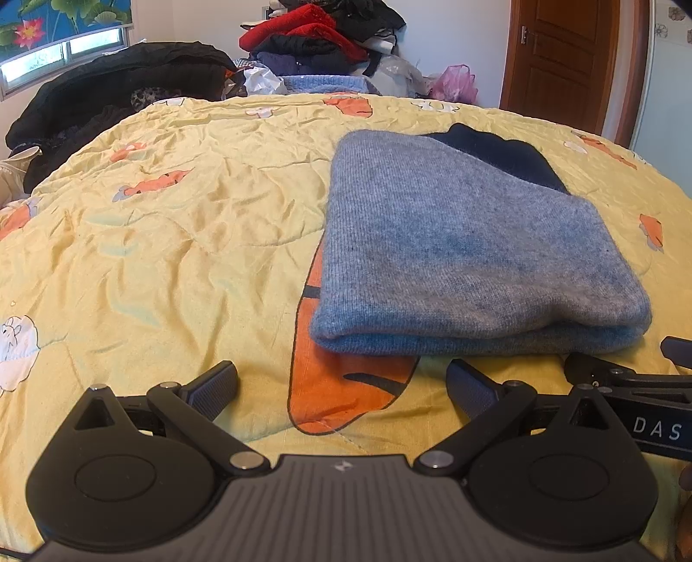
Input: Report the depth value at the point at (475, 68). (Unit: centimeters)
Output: 178.2 cm
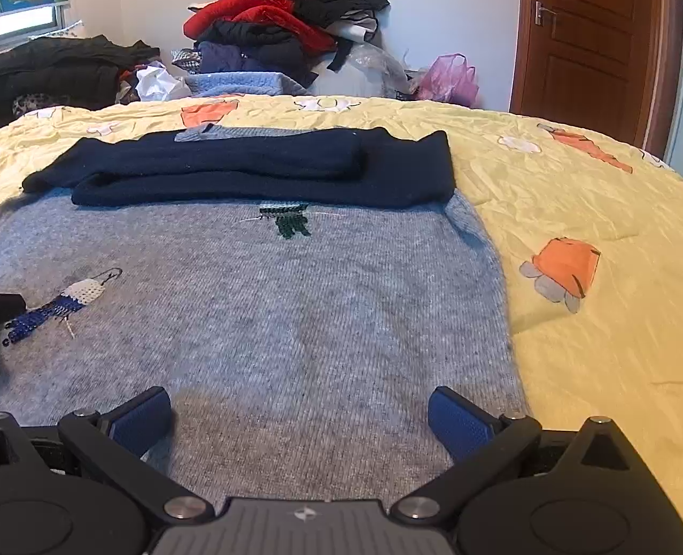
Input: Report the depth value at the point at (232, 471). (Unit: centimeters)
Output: 11.8 cm
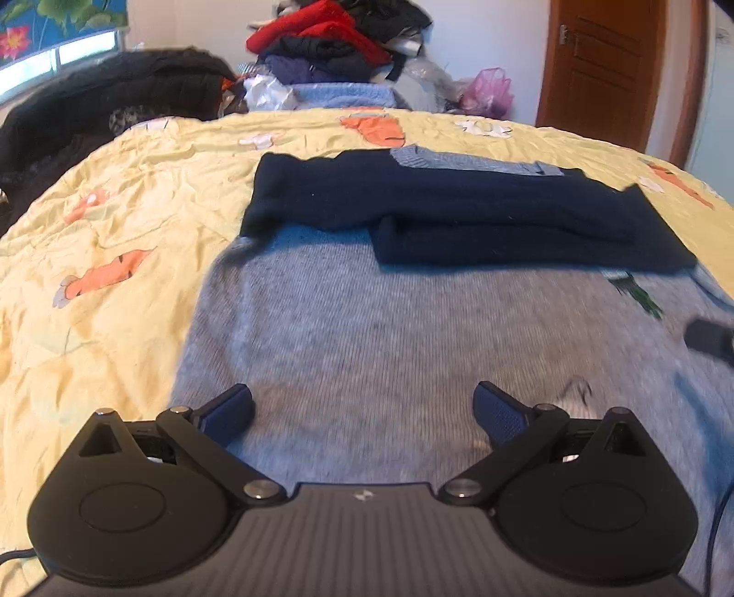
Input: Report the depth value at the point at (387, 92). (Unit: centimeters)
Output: 70.3 cm
